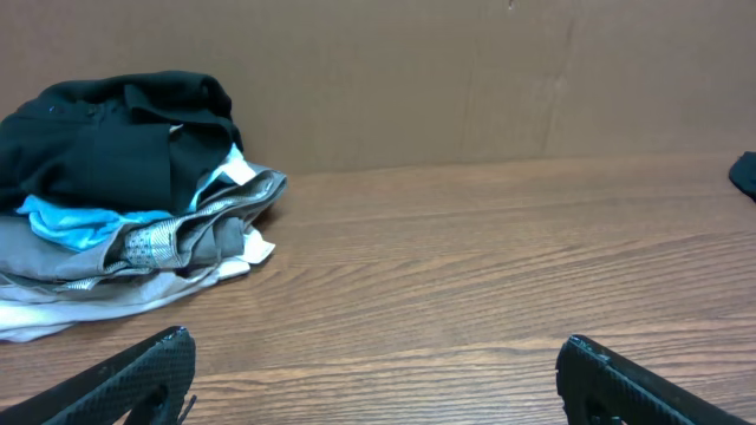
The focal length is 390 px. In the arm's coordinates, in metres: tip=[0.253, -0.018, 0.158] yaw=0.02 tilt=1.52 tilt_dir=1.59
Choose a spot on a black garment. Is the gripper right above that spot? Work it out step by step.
Black garment: at (92, 152)
Going straight down, the gripper lands: below the image
Gap right in the image: about -0.230 m
Gap up in the image: about 0.223 m
Image right, in the arm's axes = (cos(yaw), sin(yaw)) = (cos(0.02), sin(0.02)) = (1.000, 0.020)
Image up, in the arm's axes = (-sin(yaw), cos(yaw)) = (-0.020, 1.000)
Move = gap right * image right + gap up * image up = -0.230 * (1.000, 0.020) + 0.223 * (-0.020, 1.000) = (-0.234, 0.218) m
New position = tip + move = (0.253, -0.018) + (-0.234, 0.218) = (0.019, 0.200) m
Length of the move = sqrt((-0.234)^2 + 0.218^2) = 0.320 m
Lined up (within 0.02 m)? 0.320 >= 0.02, so no
